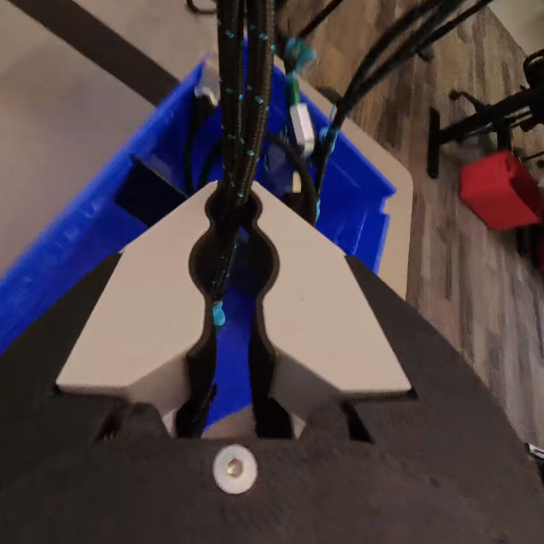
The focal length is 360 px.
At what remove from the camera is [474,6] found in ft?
5.422

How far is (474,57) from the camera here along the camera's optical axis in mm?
3171

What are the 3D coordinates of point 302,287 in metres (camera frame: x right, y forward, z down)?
(0.007, 0.087, 0.003)

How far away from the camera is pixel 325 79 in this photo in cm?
175.0

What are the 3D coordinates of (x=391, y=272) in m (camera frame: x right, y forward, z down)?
(0.153, 0.499, -0.006)

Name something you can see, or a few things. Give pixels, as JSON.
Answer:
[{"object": "hdmi cables", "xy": [238, 34]}]

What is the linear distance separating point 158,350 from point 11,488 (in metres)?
0.029

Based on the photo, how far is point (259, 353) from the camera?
7.9cm

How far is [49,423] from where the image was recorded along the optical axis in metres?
0.059

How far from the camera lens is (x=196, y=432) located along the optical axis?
0.620 ft

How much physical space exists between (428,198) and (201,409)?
2227 mm

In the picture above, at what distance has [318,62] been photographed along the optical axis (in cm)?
174.0

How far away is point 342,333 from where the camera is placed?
3.09 inches

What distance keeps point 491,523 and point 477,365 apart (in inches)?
89.71
